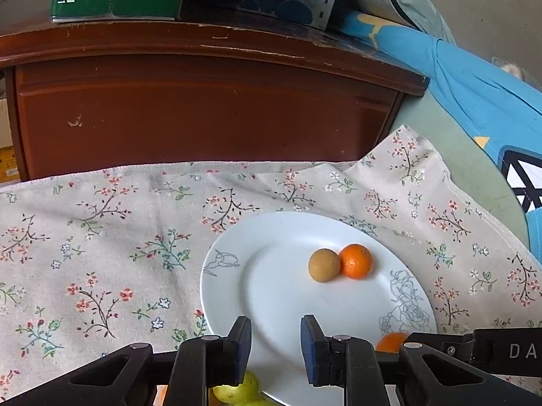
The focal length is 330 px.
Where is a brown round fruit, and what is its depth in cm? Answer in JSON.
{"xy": [324, 265], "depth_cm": 26.9}
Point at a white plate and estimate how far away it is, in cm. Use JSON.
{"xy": [277, 293], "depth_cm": 25.6}
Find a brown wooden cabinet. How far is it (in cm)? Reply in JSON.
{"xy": [199, 102], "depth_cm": 29.0}
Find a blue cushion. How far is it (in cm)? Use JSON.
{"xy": [539, 153], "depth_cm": 23.6}
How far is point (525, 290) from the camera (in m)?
0.261
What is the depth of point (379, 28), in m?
0.406
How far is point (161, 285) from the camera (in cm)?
23.9
